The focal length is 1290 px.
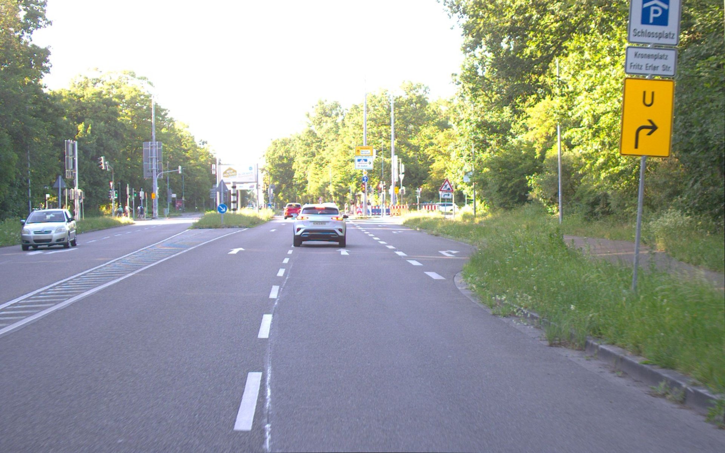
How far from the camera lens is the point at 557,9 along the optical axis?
3638cm

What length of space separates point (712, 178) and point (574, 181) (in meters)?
25.7

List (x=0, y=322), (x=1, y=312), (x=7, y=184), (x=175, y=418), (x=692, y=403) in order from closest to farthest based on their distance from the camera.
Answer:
(x=175, y=418) < (x=692, y=403) < (x=0, y=322) < (x=1, y=312) < (x=7, y=184)

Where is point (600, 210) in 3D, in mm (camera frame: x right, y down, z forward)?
(10052, -480, 54028)

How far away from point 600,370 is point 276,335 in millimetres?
3974

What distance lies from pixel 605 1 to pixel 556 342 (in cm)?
1902

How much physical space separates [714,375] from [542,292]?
7.39 metres

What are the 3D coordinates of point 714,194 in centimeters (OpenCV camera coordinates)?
(895, -69, 3261)

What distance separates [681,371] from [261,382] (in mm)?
3566

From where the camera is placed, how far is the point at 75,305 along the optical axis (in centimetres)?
1836

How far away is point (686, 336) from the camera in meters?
11.5

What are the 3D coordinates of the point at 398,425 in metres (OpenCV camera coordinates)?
(0.26, 1.38, 8.82)

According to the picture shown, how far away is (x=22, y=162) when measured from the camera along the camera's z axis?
77.5 metres

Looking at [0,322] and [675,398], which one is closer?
[675,398]

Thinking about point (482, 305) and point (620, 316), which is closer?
point (620, 316)

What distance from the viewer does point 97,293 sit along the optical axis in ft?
67.2

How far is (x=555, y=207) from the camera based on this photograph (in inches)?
2803

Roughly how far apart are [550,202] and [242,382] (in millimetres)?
59907

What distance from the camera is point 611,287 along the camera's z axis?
554 inches

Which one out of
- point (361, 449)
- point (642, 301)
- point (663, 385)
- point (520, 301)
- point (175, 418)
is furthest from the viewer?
point (520, 301)

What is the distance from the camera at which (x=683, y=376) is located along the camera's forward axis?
10763mm

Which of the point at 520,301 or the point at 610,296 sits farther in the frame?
the point at 520,301

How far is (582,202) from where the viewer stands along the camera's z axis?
55.6m
